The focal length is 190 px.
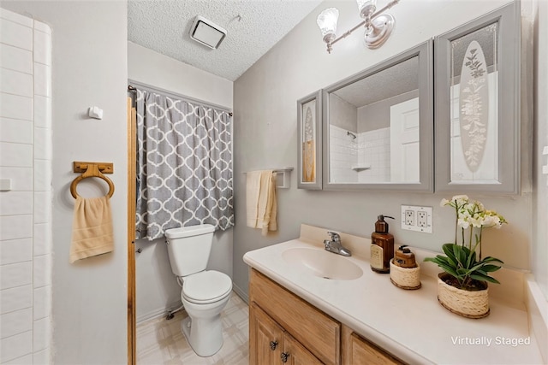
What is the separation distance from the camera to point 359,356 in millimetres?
538

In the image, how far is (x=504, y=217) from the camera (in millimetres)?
644

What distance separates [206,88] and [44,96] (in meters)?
1.25

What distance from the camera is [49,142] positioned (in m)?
0.83

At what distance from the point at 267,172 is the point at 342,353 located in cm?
115

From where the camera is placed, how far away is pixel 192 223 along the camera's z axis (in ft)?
5.74

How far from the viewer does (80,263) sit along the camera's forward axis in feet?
3.00

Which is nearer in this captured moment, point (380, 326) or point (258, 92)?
point (380, 326)

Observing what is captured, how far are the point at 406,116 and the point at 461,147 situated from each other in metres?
0.24

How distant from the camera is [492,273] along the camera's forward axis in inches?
25.9

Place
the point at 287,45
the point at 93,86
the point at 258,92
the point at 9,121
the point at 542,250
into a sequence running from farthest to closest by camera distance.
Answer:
the point at 258,92 > the point at 287,45 > the point at 93,86 > the point at 9,121 > the point at 542,250

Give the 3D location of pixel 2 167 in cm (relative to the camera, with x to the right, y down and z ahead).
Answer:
(-106, -6, 75)

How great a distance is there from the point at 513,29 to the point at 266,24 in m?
1.29

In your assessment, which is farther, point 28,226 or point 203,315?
point 203,315

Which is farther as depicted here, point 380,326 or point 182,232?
point 182,232

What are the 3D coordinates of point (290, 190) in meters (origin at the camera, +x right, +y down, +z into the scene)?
(0.12, 0.06, 1.43)

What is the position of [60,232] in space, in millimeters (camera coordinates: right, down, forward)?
(-969, 225, 870)

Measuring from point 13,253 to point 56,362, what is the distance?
21.4 inches

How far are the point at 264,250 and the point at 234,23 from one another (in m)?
1.56

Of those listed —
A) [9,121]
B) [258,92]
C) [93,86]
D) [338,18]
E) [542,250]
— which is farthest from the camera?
[258,92]

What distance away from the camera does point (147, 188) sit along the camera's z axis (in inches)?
60.5

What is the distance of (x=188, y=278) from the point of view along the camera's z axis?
151 centimetres

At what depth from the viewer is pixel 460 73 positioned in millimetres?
704
